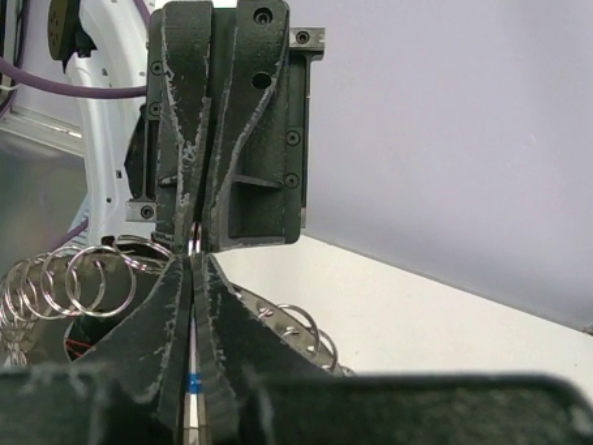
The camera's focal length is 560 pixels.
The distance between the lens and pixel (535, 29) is 0.676 m.
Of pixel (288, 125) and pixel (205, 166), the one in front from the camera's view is pixel (205, 166).
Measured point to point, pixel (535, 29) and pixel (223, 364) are 0.699 m apart.
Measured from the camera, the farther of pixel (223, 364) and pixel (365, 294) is pixel (365, 294).
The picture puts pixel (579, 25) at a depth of 0.674 m.
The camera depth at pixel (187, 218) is 0.166 m.
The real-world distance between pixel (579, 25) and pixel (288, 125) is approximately 0.562 m.
